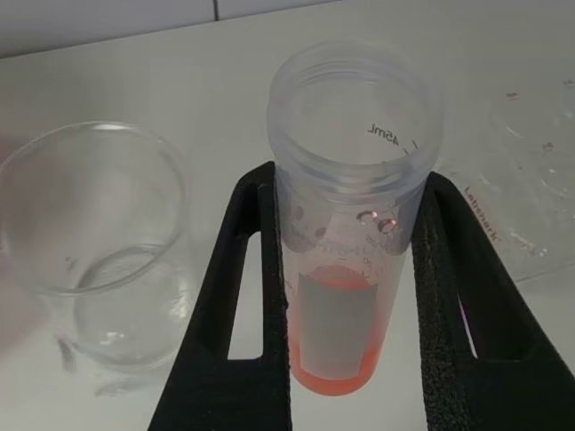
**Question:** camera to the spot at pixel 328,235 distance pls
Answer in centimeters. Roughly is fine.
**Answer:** 11 cm

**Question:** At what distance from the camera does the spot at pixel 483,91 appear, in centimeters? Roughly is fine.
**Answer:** 41 cm

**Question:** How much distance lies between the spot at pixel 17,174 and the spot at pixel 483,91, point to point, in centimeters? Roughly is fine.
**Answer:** 31 cm

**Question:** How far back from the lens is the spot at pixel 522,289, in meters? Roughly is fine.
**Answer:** 0.33 m

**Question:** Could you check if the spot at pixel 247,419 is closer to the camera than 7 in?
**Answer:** yes

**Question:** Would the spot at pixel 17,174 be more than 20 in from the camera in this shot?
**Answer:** no

